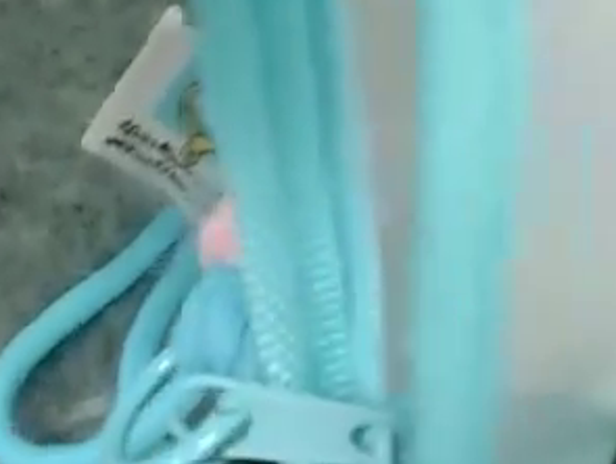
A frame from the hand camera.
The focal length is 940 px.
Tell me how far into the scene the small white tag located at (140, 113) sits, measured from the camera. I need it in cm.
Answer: Roughly 17.2 centimetres.
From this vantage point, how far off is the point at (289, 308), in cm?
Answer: I'd say 10.9 centimetres.
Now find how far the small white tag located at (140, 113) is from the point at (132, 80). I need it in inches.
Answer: It comes to 0.2 inches.
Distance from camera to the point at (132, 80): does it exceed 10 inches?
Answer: No.
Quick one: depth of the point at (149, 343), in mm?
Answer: Close to 166 millimetres.
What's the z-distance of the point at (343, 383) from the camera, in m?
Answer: Close to 0.112 metres.
